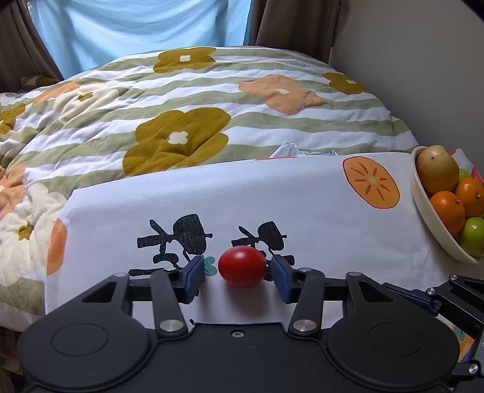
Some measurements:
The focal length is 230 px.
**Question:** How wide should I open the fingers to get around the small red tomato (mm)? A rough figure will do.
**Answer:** Roughly 33 mm.

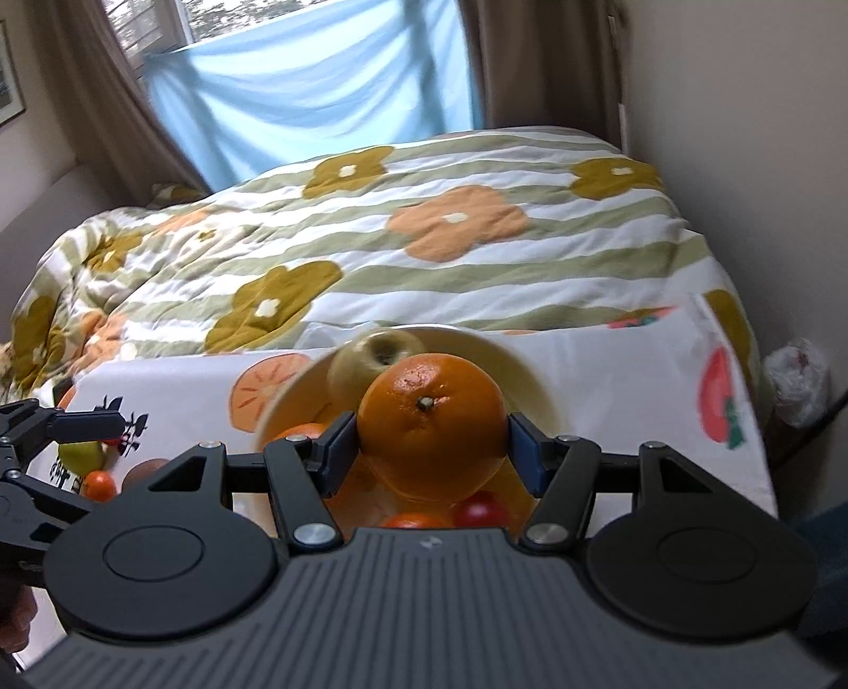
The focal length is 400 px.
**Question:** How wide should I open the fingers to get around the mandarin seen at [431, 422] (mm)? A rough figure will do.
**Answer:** Roughly 49 mm.

